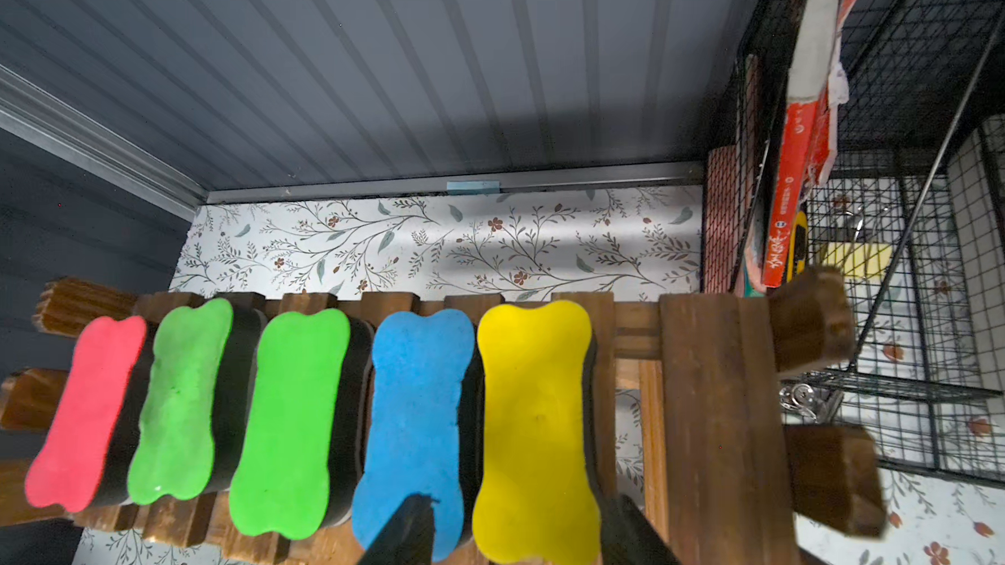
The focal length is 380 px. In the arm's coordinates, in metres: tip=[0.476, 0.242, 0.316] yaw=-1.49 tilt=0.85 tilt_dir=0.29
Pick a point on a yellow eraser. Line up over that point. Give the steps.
Yellow eraser: pixel (535, 509)
Going straight down, the gripper lands at: (533, 507)
Gap right in the image ≈ 0.001 m
Gap up in the image ≈ 0.000 m
Image right, in the arm's axes = (cos(yaw), sin(yaw)) = (cos(-1.49), sin(-1.49)) = (0.081, -0.997)
Image up, in the arm's axes = (-sin(yaw), cos(yaw)) = (0.997, 0.081)
Move = gap right × image right + gap up × image up = 0.001 × (0.081, -0.997) + 0.000 × (0.997, 0.081) = (0.000, -0.001) m
Target = tip + move = (0.476, 0.242) + (0.000, -0.001) = (0.476, 0.241) m
Length of the move = √(0.000² + (-0.001)²) = 0.001 m
Already lined up (within 0.02 m)? 0.001 < 0.02, so yes
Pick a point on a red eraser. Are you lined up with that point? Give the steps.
Red eraser: pixel (91, 392)
Going straight down, the gripper lands at: (533, 507)
Gap right in the image ≈ -0.183 m
Gap up in the image ≈ 0.034 m
Image right, in the arm's axes = (cos(yaw), sin(yaw)) = (cos(-1.49), sin(-1.49)) = (0.081, -0.997)
Image up, in the arm's axes = (-sin(yaw), cos(yaw)) = (0.997, 0.081)
Move = gap right × image right + gap up × image up = -0.183 × (0.081, -0.997) + 0.034 × (0.997, 0.081) = (0.019, 0.185) m
Target = tip + move = (0.476, 0.242) + (0.019, 0.185) = (0.495, 0.427) m
Length of the move = √(0.019² + 0.185²) = 0.186 m
Lined up (within 0.02 m)? 0.186 ≥ 0.02, so no
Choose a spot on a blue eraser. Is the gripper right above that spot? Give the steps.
Blue eraser: pixel (422, 350)
Going straight down, the gripper lands at: (533, 507)
Gap right in the image ≈ -0.038 m
Gap up in the image ≈ 0.044 m
Image right, in the arm's axes = (cos(yaw), sin(yaw)) = (cos(-1.49), sin(-1.49)) = (0.081, -0.997)
Image up, in the arm's axes = (-sin(yaw), cos(yaw)) = (0.997, 0.081)
Move = gap right × image right + gap up × image up = -0.038 × (0.081, -0.997) + 0.044 × (0.997, 0.081) = (0.041, 0.041) m
Target = tip + move = (0.476, 0.242) + (0.041, 0.041) = (0.517, 0.283) m
Length of the move = √(0.041² + 0.041²) = 0.058 m
Lined up (within 0.02 m)? 0.058 ≥ 0.02, so no
